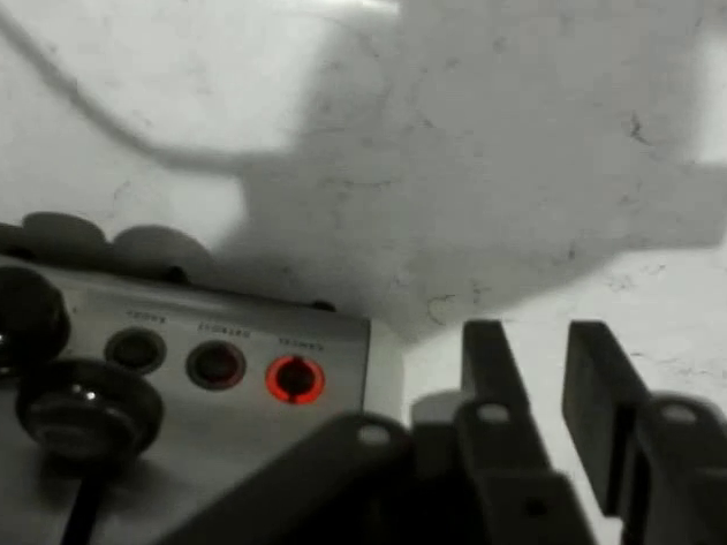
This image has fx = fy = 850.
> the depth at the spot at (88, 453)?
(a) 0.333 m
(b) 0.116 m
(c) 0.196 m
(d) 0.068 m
c
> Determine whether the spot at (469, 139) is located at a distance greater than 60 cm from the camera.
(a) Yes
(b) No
b
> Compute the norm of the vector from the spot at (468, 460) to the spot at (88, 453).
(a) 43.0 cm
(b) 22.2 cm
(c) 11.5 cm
c
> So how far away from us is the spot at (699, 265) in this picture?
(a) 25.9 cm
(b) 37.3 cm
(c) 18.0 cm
a
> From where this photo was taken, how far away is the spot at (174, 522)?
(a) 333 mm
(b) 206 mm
b
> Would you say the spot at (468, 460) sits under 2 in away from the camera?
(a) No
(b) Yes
a
